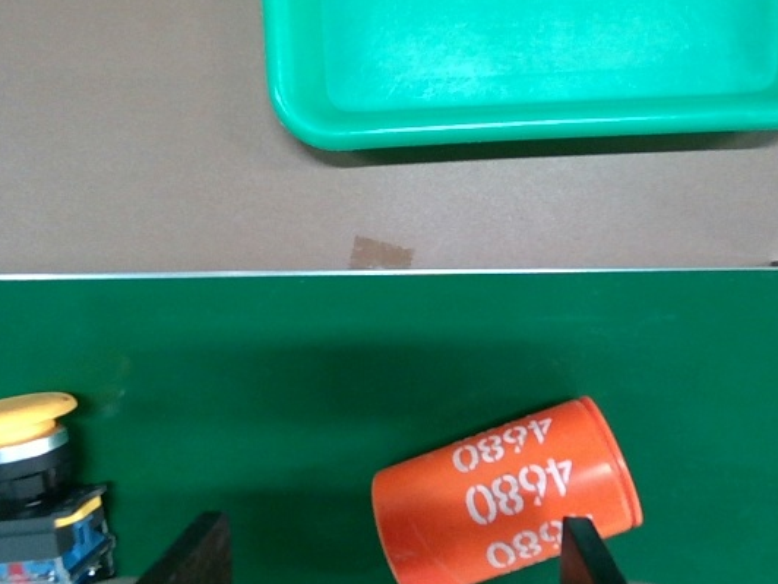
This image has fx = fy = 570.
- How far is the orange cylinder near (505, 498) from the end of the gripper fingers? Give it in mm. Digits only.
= 36
